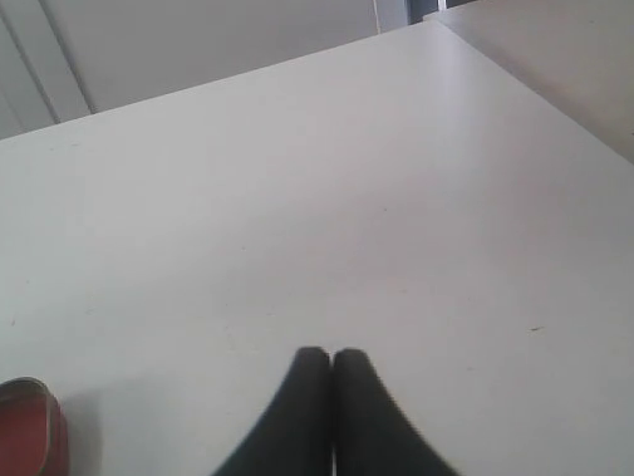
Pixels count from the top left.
range to pixel (69, 415)	34.8 centimeters
pixel (69, 415) distance from pixel (289, 70)	47.7 centimeters
front-most of pixel (67, 379), pixel (289, 70)	pixel (67, 379)
measured depth of pixel (468, 266)	38.0 centimeters
measured depth of pixel (374, 117)	57.0 centimeters
distant one of pixel (314, 472), pixel (413, 295)	pixel (413, 295)
measured distance pixel (413, 295) to pixel (314, 472)	29.4 centimeters
